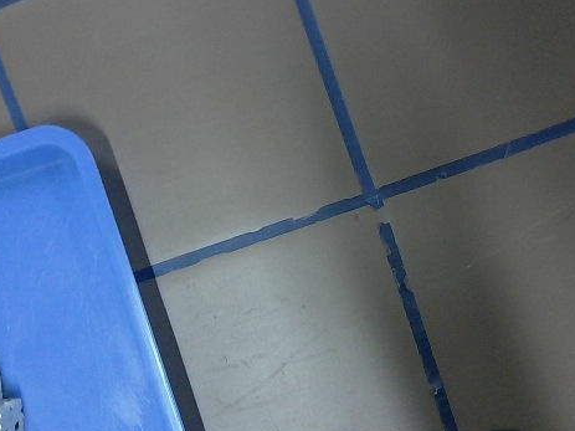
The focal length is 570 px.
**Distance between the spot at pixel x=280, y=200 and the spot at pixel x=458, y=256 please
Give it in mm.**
143

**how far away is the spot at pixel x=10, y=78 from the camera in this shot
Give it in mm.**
432

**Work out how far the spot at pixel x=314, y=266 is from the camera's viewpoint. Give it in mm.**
446

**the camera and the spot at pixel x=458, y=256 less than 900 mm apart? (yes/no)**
yes

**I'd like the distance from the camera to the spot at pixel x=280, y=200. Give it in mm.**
441

